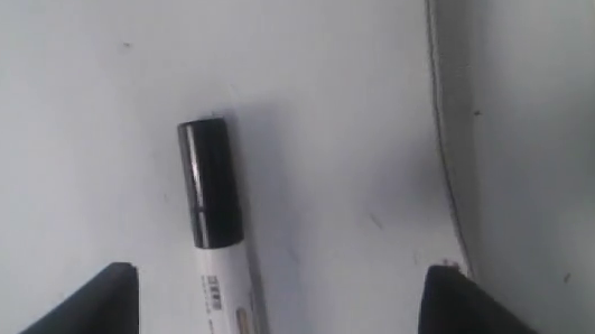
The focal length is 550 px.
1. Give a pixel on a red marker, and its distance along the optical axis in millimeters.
no red marker in view
2. What's the straight-line gap from fingertip to the marker?
40 mm
